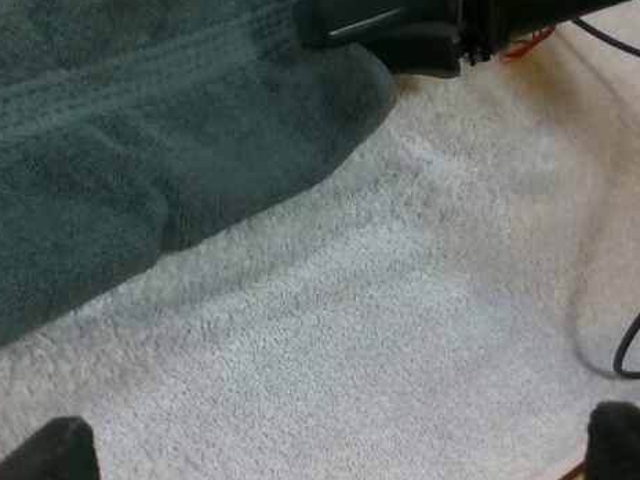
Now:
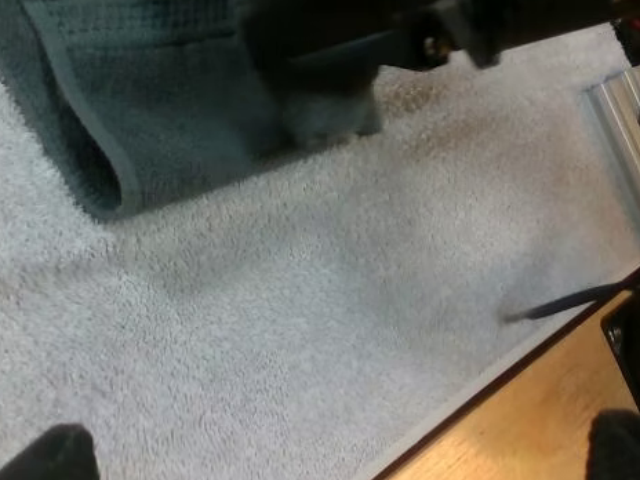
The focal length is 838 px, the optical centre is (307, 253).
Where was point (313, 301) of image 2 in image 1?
[396, 380]
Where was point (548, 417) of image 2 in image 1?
out of view
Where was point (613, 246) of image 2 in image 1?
out of view
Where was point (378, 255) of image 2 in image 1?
[460, 336]
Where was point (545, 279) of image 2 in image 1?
[629, 363]
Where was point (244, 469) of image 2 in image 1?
out of view
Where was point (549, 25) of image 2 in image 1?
moved
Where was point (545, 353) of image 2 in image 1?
hidden
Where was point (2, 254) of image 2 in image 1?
[106, 329]
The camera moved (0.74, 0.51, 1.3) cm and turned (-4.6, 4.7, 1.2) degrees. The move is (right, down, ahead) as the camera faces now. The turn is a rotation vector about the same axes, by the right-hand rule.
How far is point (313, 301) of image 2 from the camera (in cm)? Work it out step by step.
Same point in image 1: (396, 380)
Lens distortion: small
Without the rotation = (396, 380) rotated by (4.6, -4.7, -1.2) degrees = (328, 310)
Parallax in x = 328 − 313 = 15 px
Pixels from centre = 328 − 307 = 21 px
Depth = (focal length × move right − pixels from centre × move ahead) / parallax = (838 × 0.74 − 21 × 1.3) / 15 = (620.12 − 27.3) / 15 = 592.82 / 15 = 39.5 cm
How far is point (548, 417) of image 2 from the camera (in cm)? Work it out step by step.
Same point in image 1: out of view, so can't triangulate
Estimated depth ≈ 46.8 cm
